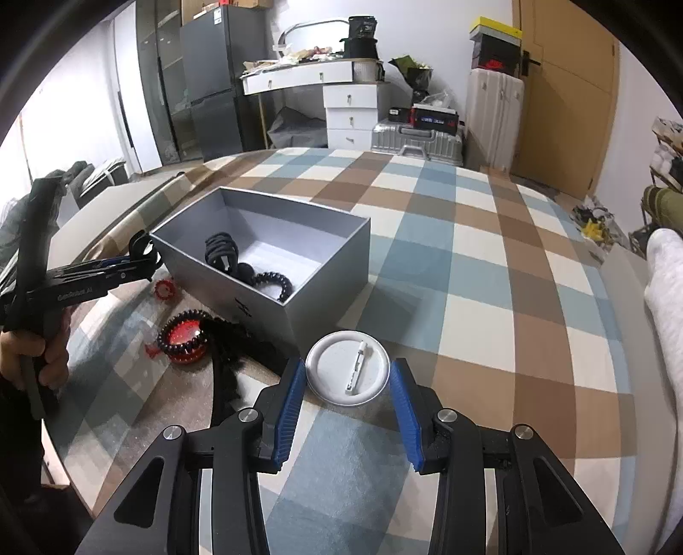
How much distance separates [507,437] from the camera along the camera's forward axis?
65 millimetres

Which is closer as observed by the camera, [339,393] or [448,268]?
[339,393]

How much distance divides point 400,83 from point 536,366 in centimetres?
195.6

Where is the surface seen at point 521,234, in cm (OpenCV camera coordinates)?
(22.5, -8.2, 28.5)

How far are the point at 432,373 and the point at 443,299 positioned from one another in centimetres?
7.1

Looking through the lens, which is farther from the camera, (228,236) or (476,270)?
(476,270)

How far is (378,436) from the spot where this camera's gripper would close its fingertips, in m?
0.05

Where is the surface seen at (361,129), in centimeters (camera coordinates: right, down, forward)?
(7.7, -102.5, 138.1)

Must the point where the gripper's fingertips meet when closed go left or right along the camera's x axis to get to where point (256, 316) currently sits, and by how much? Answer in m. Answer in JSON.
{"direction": "left", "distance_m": 0.060}

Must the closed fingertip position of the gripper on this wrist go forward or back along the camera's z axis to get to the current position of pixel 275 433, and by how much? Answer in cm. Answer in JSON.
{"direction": "back", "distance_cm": 5.9}

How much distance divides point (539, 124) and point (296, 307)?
2101mm

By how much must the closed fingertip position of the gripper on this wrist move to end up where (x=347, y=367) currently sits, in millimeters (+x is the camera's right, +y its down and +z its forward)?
(-2, -2, -5)

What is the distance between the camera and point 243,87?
1338 mm

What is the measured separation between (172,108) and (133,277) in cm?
259.3

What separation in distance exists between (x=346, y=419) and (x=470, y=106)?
1.62 meters

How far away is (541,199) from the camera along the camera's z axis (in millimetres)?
372

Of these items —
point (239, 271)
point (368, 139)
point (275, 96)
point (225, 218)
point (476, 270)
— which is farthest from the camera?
point (275, 96)

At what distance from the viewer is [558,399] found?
0.14 metres

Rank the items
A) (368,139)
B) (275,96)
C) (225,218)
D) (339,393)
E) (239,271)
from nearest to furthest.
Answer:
(339,393) < (239,271) < (225,218) < (368,139) < (275,96)

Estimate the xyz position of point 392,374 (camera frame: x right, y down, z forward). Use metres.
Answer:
(0.019, 0.034, 0.110)

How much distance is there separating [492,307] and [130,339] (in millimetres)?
337

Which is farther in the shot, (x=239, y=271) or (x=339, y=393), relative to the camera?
(x=239, y=271)

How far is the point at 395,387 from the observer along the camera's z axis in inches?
4.07

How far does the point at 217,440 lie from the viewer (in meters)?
0.06

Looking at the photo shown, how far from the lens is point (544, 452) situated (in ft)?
0.17

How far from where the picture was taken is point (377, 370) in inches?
4.88

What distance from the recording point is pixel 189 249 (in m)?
0.24
